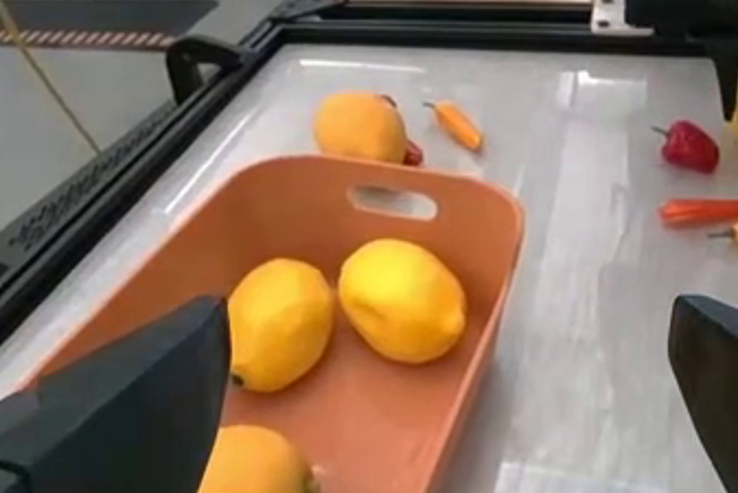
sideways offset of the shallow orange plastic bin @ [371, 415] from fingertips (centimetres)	left: 2.1
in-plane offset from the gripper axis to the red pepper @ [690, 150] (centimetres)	right: 17.3 and down: 5.7
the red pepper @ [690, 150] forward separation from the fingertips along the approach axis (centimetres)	32.9
